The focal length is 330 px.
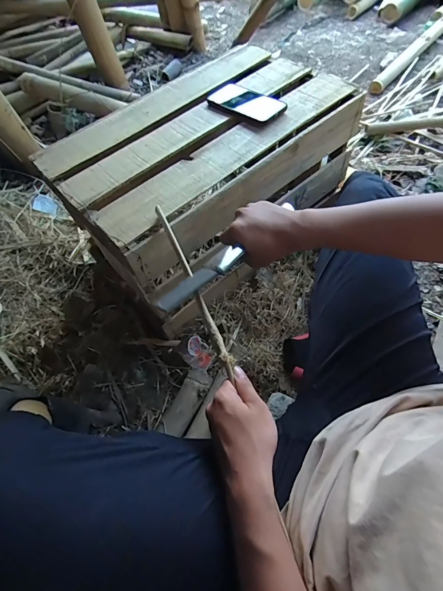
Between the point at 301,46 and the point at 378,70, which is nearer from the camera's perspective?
the point at 378,70

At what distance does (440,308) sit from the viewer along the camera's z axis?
0.765 m

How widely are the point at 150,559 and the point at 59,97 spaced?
146.9cm

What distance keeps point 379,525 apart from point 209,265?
1.105 ft

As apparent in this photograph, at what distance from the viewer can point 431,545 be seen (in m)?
0.208

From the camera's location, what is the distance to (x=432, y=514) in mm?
219

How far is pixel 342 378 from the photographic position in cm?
44.5

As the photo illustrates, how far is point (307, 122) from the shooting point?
2.062 ft

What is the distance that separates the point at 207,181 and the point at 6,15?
182.9cm

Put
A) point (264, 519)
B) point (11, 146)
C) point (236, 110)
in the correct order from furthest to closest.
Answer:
1. point (11, 146)
2. point (236, 110)
3. point (264, 519)

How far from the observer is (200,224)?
1.895 feet

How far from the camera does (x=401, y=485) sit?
25.0 centimetres

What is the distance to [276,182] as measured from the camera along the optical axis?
63.2 cm

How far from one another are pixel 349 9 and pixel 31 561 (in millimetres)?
2388

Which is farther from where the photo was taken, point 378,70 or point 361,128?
point 378,70

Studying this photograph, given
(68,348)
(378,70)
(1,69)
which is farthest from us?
(378,70)

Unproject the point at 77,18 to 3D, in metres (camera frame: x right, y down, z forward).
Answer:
(-0.552, -1.064, 1.253)

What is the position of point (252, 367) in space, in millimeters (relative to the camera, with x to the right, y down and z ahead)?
(67, 156, 711)

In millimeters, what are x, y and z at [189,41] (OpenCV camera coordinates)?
(-149, -1188, 1526)

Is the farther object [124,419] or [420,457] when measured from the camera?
[124,419]

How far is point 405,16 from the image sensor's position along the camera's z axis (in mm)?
1624

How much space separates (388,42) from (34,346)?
6.229 ft

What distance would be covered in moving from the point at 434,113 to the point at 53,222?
51.39 inches
